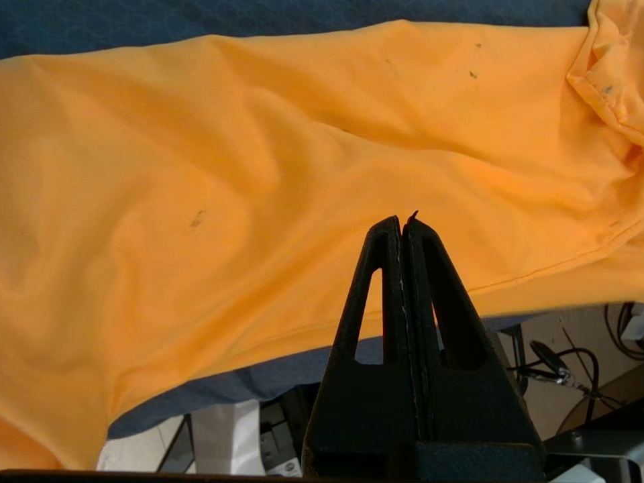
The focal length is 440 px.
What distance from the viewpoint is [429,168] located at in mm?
199

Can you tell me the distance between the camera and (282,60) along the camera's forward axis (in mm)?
174

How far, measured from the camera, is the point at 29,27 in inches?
6.36

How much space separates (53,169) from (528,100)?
0.215 meters

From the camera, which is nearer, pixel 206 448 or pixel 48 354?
pixel 48 354

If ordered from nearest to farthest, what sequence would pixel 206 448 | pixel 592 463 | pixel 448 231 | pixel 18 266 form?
1. pixel 18 266
2. pixel 448 231
3. pixel 592 463
4. pixel 206 448

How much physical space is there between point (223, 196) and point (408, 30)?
10.7 centimetres

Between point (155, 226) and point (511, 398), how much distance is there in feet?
0.448

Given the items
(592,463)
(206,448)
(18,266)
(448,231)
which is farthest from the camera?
(206,448)

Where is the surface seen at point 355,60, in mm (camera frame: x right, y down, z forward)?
(14, -75, 182)

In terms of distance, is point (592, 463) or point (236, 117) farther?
point (592, 463)

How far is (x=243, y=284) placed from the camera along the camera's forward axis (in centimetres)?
18.0

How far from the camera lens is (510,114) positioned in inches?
8.59

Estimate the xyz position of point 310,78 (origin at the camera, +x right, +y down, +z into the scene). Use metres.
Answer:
(-0.004, -0.066, 0.178)

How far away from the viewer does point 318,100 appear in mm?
182

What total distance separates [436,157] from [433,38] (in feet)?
0.175

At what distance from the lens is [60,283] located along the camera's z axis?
153 millimetres

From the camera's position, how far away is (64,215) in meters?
0.153

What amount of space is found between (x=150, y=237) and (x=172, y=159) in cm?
3.0

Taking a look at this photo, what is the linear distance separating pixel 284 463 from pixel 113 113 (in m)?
0.594

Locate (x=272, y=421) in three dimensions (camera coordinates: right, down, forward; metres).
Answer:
(-0.068, 0.251, 0.614)

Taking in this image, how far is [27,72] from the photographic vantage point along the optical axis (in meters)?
0.154
